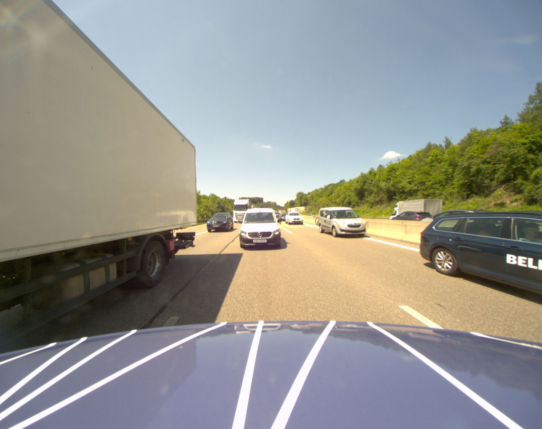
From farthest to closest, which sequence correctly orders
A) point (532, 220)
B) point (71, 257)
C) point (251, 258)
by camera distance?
point (251, 258)
point (532, 220)
point (71, 257)

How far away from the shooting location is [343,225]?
12.3m

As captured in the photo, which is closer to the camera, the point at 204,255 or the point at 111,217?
the point at 111,217

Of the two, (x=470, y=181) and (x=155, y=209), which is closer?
(x=155, y=209)

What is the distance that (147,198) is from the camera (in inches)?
166

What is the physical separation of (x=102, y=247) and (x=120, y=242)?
401 mm

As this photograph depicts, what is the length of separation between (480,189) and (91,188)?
176 feet

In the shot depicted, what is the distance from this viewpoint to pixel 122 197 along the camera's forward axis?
3424 mm

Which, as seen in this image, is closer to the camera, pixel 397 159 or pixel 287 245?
pixel 287 245

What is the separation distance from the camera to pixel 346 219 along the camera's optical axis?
42.4ft

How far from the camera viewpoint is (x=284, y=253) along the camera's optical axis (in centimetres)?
865

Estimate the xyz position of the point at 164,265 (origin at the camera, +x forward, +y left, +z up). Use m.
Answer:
(5.05, 2.62, -1.26)

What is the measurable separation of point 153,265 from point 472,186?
167 ft

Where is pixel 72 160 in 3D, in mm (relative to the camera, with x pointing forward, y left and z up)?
(2492, 2446, 653)

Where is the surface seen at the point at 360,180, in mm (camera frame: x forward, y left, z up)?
(77082, -31429, 11981)

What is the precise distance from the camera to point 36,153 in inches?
81.2

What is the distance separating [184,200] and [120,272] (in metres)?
2.93

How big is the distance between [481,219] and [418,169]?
59498mm

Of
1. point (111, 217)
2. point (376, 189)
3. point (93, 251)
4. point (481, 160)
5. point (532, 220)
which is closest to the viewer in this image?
point (93, 251)

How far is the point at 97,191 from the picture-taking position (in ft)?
9.44

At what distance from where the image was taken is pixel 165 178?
16.7 ft

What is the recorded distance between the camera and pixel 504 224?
13.1 feet

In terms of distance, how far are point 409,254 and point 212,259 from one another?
7.28 m
